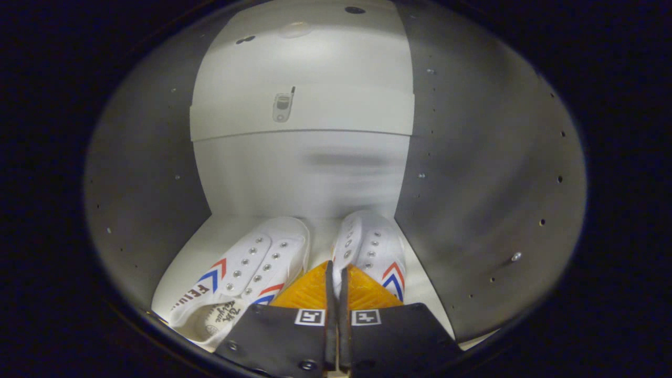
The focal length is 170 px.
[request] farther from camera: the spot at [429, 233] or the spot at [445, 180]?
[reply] The spot at [429, 233], I'd say.
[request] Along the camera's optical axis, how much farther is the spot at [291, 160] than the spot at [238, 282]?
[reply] Roughly 11.7 centimetres farther from the camera.
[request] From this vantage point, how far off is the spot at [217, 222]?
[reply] Around 25.0 centimetres.
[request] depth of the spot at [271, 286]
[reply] It's roughly 11.5 centimetres from the lens.
